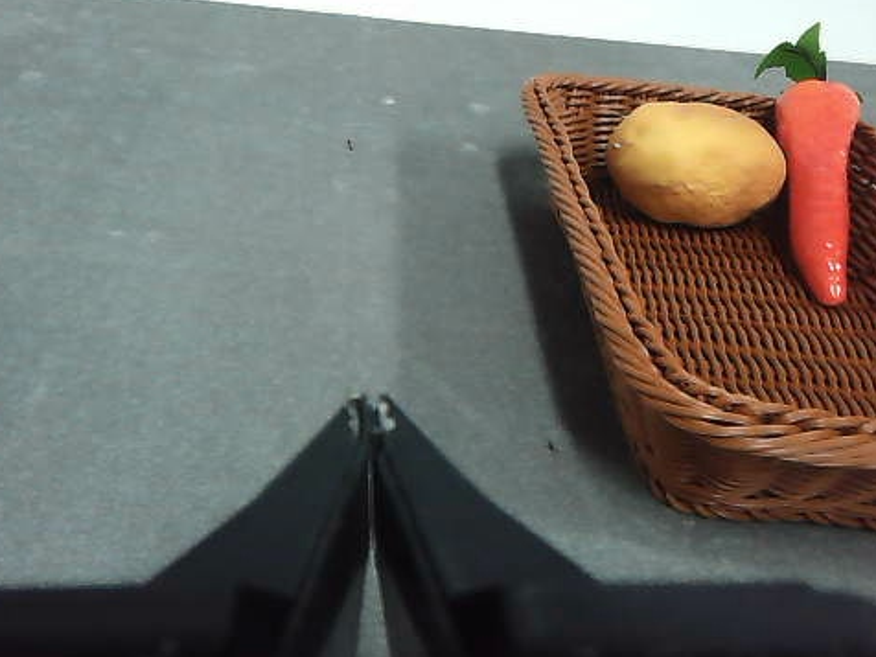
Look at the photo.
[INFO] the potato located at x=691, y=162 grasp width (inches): 3.4
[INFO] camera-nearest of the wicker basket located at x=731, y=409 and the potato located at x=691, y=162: wicker basket
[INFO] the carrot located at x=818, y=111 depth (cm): 43.2
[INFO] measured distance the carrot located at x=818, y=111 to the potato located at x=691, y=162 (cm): 8.8
